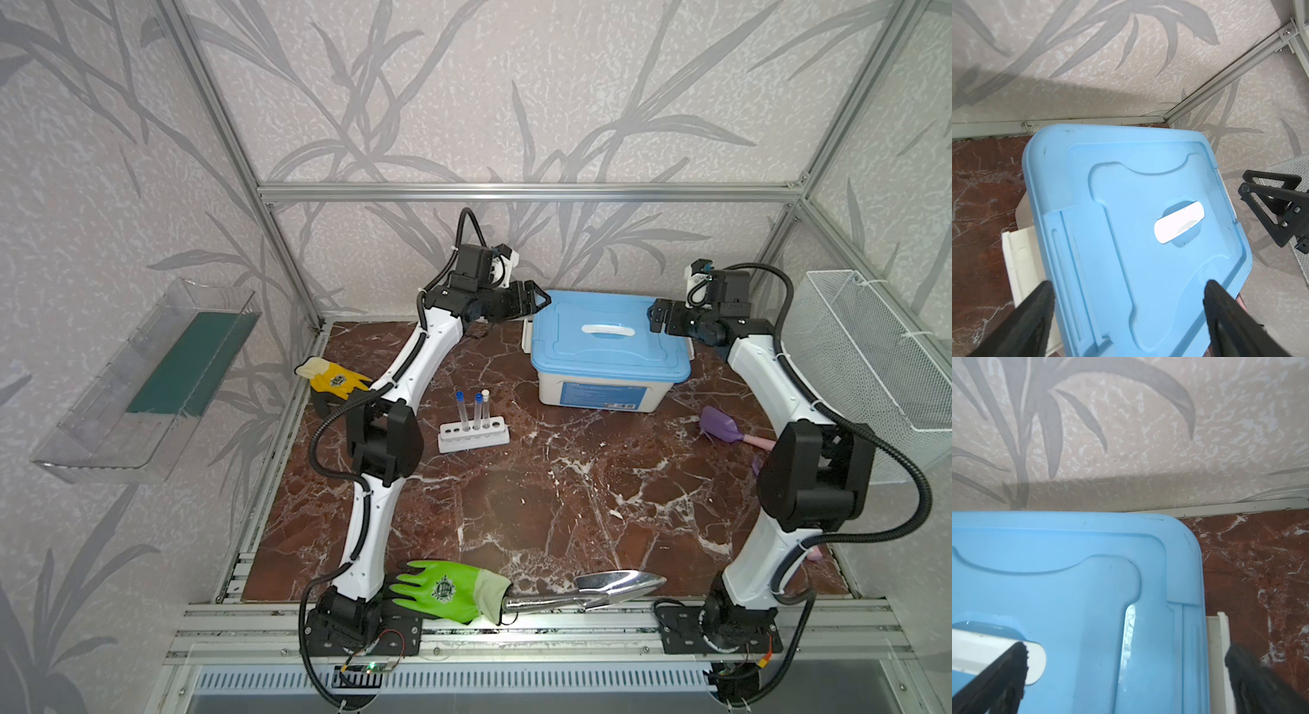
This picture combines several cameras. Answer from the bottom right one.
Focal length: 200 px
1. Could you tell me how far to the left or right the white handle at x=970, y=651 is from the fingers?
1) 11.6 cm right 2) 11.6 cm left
2
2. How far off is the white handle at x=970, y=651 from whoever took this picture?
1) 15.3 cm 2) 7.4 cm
1
